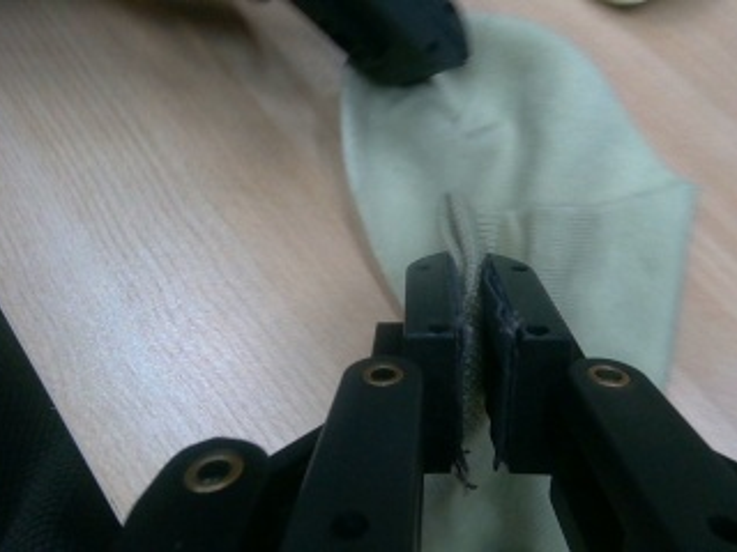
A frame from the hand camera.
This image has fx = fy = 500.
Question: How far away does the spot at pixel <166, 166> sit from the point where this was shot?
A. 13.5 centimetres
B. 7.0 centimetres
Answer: A

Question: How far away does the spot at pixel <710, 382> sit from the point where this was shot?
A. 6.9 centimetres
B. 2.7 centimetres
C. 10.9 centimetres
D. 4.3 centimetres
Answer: C

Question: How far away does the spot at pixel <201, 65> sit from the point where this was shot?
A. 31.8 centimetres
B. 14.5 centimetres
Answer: B

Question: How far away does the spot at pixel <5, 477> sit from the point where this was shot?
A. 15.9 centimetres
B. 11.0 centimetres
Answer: B

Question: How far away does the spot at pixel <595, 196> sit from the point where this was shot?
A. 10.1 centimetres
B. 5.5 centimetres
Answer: A

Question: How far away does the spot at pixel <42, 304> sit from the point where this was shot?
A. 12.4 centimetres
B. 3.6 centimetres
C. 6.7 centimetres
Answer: A

